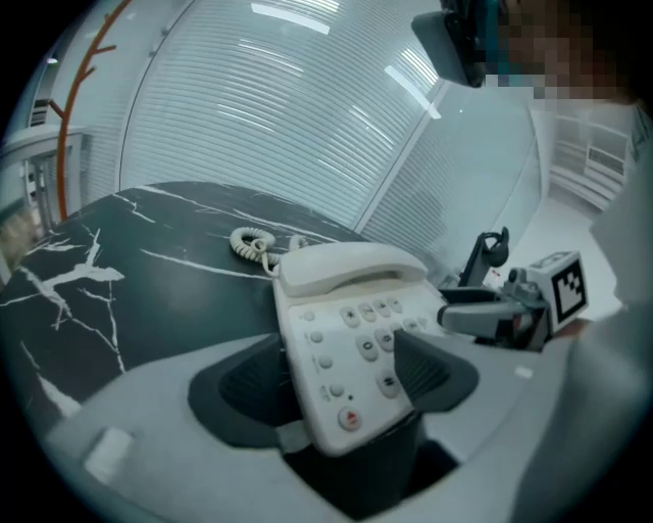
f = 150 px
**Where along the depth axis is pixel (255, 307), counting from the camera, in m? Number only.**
0.134

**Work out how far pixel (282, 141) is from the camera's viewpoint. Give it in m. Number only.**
0.447

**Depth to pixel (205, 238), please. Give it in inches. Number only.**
6.7

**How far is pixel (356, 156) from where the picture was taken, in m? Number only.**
0.525

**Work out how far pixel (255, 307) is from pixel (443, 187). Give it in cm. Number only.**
95.0

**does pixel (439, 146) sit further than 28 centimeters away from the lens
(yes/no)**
Yes.

